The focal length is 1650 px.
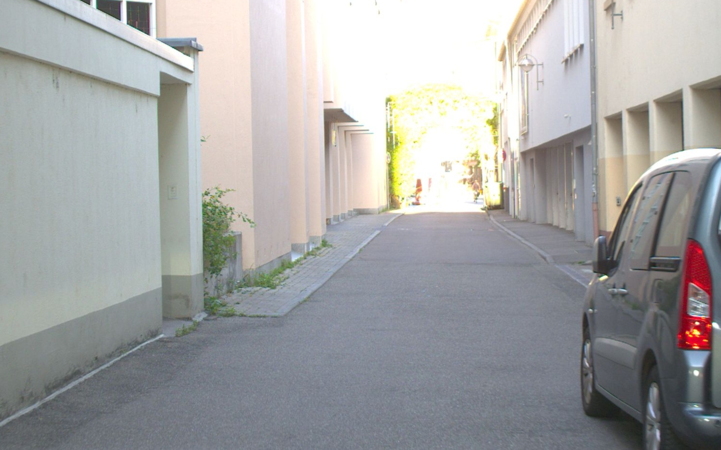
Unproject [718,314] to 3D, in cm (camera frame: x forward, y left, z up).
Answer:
(801, -172, -43)

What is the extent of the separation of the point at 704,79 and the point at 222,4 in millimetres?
7249

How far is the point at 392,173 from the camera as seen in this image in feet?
252

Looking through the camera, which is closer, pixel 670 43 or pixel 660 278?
pixel 660 278

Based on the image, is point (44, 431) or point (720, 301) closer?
point (720, 301)

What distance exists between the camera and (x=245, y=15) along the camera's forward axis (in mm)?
24420

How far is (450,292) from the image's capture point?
24.0 m

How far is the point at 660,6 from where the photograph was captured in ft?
84.3

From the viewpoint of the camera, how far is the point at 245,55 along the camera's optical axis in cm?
2443

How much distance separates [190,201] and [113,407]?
24.1ft

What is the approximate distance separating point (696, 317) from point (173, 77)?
383 inches

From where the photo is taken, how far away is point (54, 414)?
434 inches

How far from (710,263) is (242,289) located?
15.1 meters

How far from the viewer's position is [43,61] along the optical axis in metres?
11.4

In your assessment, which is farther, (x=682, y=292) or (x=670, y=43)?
(x=670, y=43)

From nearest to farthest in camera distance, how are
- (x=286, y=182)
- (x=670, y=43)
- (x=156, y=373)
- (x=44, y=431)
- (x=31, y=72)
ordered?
(x=44, y=431) < (x=31, y=72) < (x=156, y=373) < (x=670, y=43) < (x=286, y=182)

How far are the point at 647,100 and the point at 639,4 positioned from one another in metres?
2.01

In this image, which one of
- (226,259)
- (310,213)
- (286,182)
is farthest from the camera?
(310,213)

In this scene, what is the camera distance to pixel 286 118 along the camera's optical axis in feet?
90.0

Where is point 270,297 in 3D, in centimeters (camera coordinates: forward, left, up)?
(2178, 119, -95)

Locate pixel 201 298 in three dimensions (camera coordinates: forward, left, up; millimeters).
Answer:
(18694, 1796, -834)

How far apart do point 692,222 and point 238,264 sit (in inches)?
468

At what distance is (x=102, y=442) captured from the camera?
998 cm
